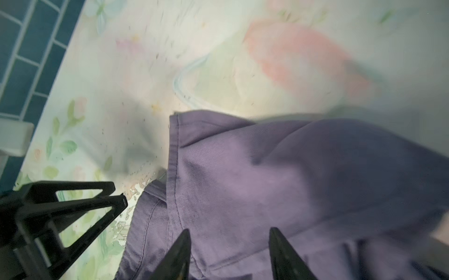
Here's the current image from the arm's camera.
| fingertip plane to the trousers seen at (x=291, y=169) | 7.6 centimeters |
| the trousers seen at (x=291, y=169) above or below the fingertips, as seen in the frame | above |
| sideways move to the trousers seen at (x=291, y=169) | right: 6.9 centimeters |
